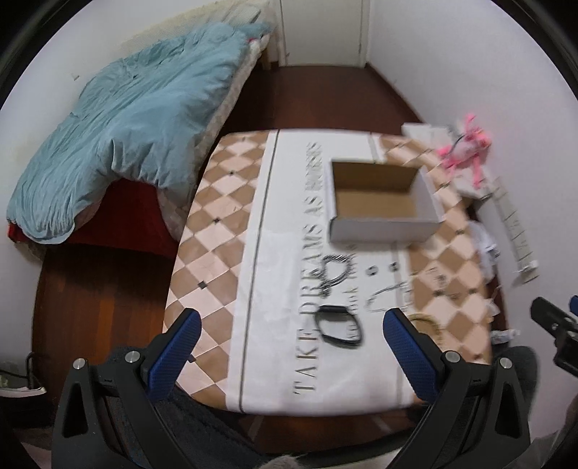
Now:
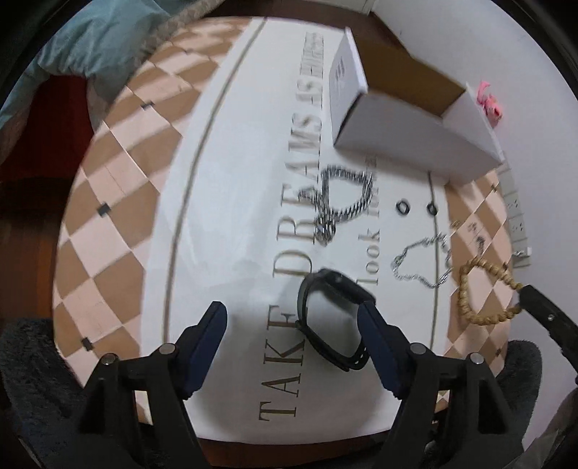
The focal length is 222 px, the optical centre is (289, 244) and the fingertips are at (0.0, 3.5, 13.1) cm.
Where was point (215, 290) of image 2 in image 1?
[271, 324]
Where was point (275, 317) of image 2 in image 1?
[301, 335]
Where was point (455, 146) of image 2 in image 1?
[401, 226]
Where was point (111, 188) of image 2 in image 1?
[205, 273]
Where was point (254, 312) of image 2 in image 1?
[291, 333]
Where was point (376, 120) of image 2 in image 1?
[346, 227]
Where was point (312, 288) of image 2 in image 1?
[320, 318]
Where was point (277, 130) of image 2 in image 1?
[296, 236]
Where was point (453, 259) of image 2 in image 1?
[415, 295]
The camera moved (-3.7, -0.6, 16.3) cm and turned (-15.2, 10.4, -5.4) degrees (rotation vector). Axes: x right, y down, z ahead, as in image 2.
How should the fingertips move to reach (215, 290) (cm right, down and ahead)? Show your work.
In image 1: (271, 324)
Lens distortion: too large to triangulate
Depth ~ 14.6 cm
Right of the camera ~ -5.2 cm
Down from the camera ~ 3.2 cm
From the fingertips = (right, down, depth) - fingertips = (-5.2, 3.2, 14.6) - (0.0, 3.5, 13.1) = (-5.2, -0.3, 1.5) cm
Is that point where the fingertips would close? no
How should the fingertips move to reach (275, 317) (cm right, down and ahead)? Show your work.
In image 1: (301, 335)
Lens distortion: too large to triangulate
Depth ~ 14.8 cm
Right of the camera = (x - centre x) * depth / focal length = (275 - 289) * 14.8 / 222 = -0.9 cm
Down from the camera = (y - centre y) * depth / focal length = (317 - 244) * 14.8 / 222 = 4.9 cm
From the fingertips = (right, down, depth) - fingertips = (-0.9, 4.9, 14.8) - (0.0, 3.5, 13.1) = (-0.9, 1.4, 1.7) cm
Is that point where the fingertips would close? no
